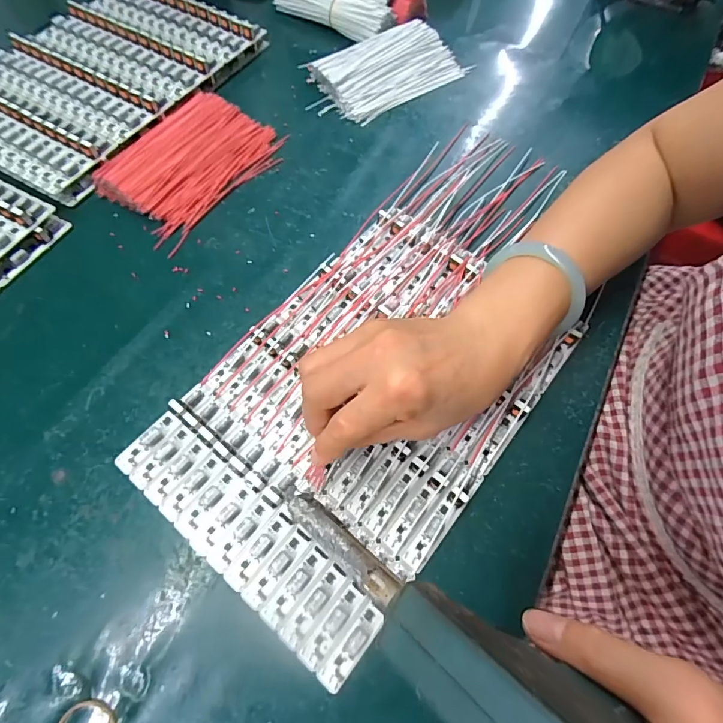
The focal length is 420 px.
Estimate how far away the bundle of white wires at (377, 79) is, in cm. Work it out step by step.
Opposite edges: (306, 108), (448, 48)
True size: about 16.5 cm
Apparent size = sqrt((448 - 306)^2 + (108 - 48)^2) = 154 px
Distance from the camera = focal length * true size / apparent size = 420 * 16.5 / 154 = 45.0 cm
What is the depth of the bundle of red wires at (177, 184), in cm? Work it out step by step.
Opposite edges: (156, 248), (281, 139)
True size: about 15.3 cm
Apparent size = sqrt((281 - 156)^2 + (248 - 139)^2) = 166 px
Distance from the camera = focal length * true size / apparent size = 420 * 15.3 / 166 = 38.7 cm
